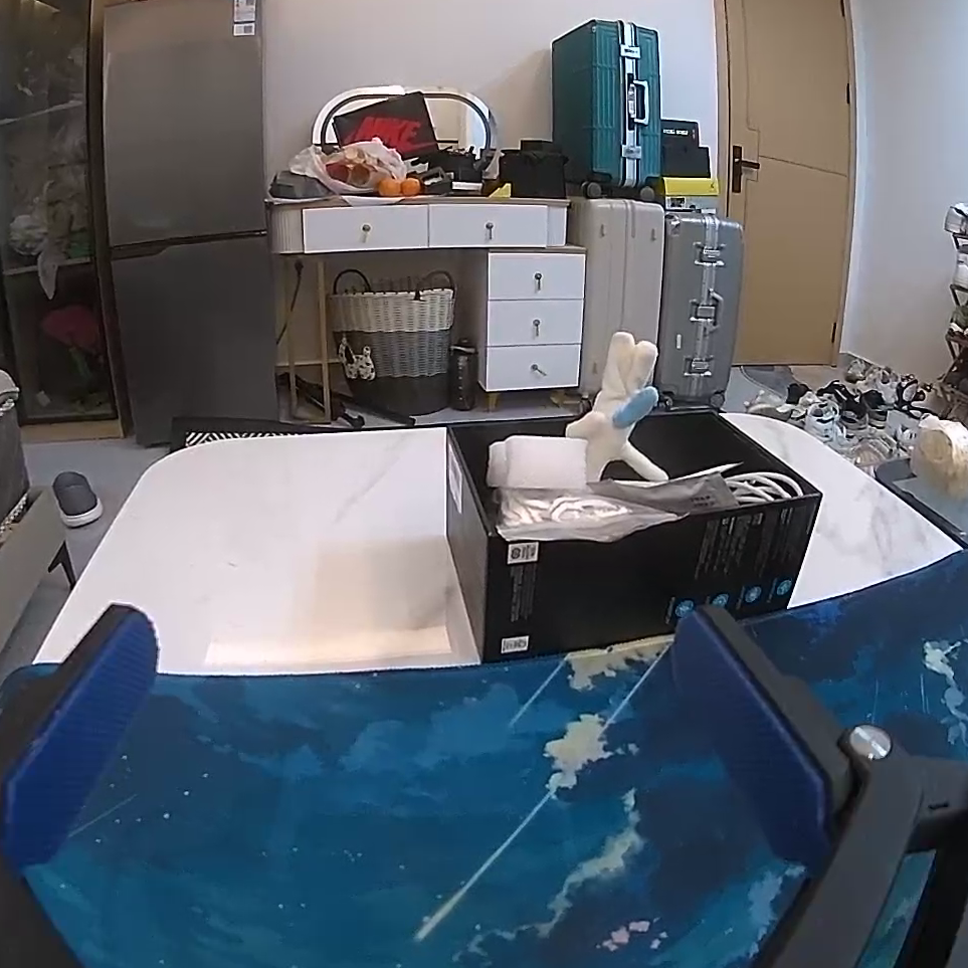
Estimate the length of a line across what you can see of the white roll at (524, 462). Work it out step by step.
Physical size ≈ 4.2 cm
Edges: (489, 462), (584, 464)
Size in pixels = √((584 − 489)² + (464 − 462)²) = 95 px
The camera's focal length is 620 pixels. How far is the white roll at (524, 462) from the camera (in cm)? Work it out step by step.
Distance = focal length × physical size / size in pixels = 620 × 4.2 / 95 = 27.4 cm
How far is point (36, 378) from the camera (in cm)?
185.7
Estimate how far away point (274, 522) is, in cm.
37.7
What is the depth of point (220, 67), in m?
1.47
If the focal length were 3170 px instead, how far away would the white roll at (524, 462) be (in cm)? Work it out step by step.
Distance = focal length × physical size / size in pixels = 3170 × 4.2 / 95 = 140.1 cm
